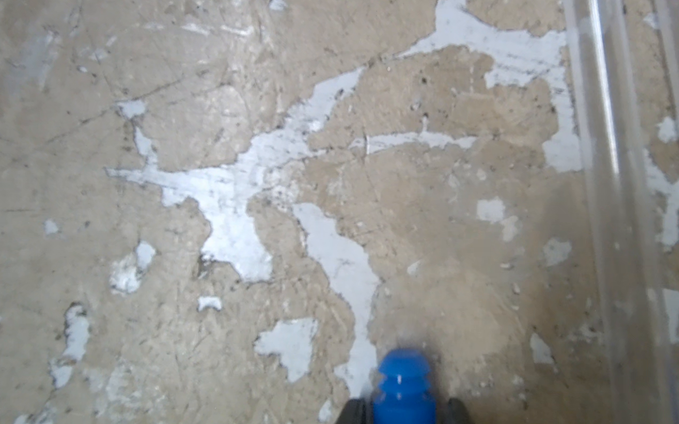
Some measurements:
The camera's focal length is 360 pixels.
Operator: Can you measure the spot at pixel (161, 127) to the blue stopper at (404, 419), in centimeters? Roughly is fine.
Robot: ~10 cm.
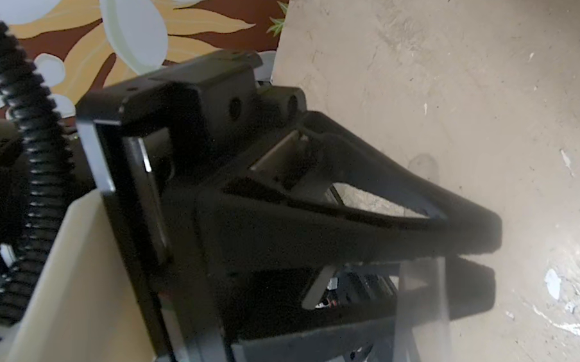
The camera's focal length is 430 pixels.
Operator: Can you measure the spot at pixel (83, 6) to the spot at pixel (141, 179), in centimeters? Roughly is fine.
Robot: ~50 cm.
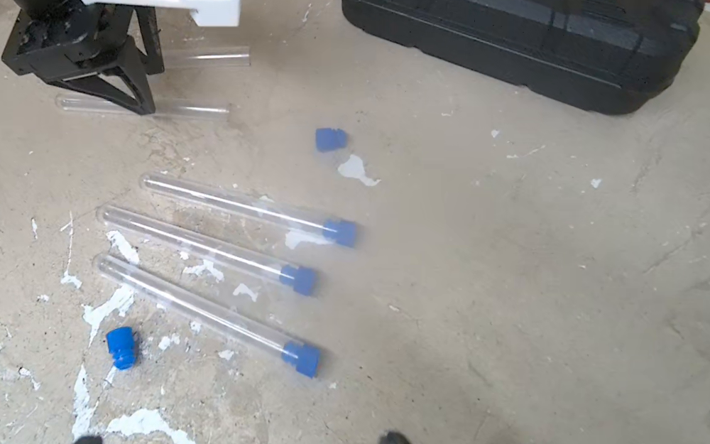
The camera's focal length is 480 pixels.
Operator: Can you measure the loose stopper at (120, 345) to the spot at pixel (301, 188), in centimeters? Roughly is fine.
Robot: ~16 cm.
